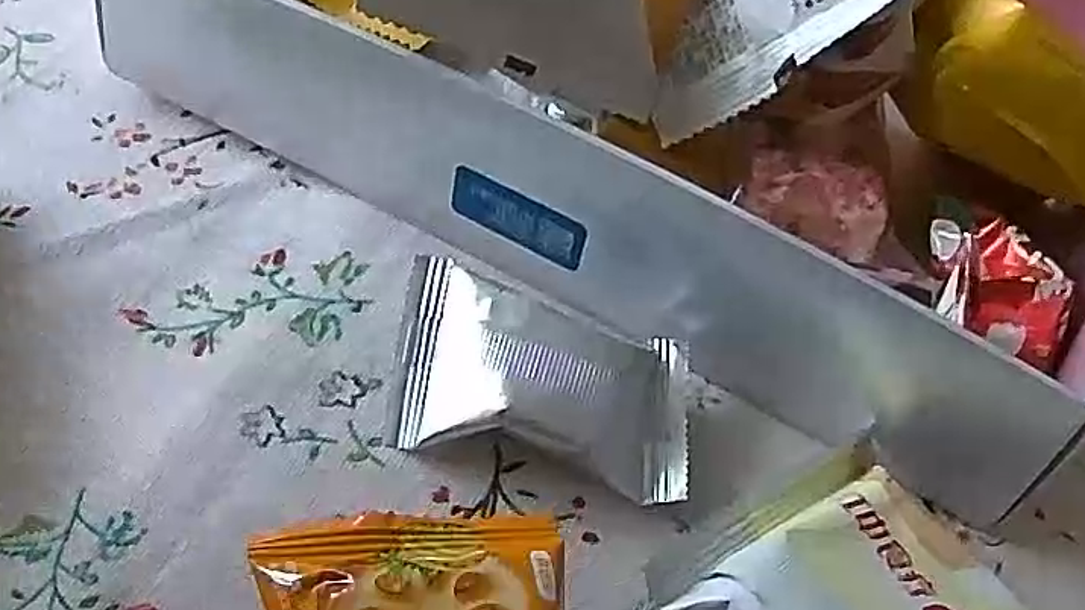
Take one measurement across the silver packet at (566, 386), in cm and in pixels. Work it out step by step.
Real size: about 6.0 cm
Edges: (400, 348), (688, 414)
Size in the image = sqrt((688 - 400)^2 + (414 - 348)^2) = 295 px
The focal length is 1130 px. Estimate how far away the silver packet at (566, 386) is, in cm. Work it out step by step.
Distance = focal length * real size / size in the image = 1130 * 6.0 / 295 = 23.0 cm
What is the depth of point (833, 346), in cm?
21.7
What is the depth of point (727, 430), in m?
0.235
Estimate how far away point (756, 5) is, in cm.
23.3
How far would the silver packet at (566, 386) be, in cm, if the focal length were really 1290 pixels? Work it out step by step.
Distance = focal length * real size / size in the image = 1290 * 6.0 / 295 = 26.2 cm
